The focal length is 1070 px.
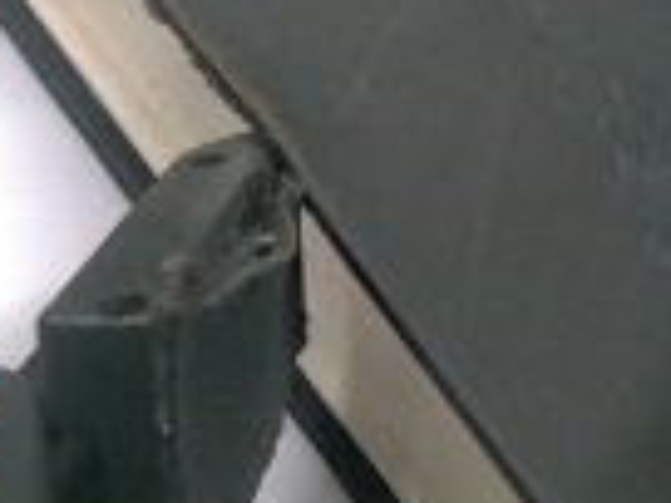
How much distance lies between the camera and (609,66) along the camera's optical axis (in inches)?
4.45

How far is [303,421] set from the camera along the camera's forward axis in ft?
0.370

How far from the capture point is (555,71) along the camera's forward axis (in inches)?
4.11

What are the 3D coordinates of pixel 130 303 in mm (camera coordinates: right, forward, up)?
(-12, 68, -3)

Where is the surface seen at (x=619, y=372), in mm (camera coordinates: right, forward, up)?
(23, 86, -10)

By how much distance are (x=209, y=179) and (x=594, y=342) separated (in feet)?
0.110

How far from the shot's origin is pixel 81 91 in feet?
0.458

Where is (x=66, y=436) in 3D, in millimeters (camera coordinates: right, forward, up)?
(-15, 68, -11)

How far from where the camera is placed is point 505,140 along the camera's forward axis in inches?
3.83

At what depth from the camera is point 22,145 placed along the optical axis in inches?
5.43

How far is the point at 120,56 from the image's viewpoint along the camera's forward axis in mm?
115

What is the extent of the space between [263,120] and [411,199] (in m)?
0.014

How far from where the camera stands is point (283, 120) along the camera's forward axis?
3.72 inches

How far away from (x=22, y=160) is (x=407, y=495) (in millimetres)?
63

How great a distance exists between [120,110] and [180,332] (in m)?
0.064

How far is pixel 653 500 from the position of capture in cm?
8.1
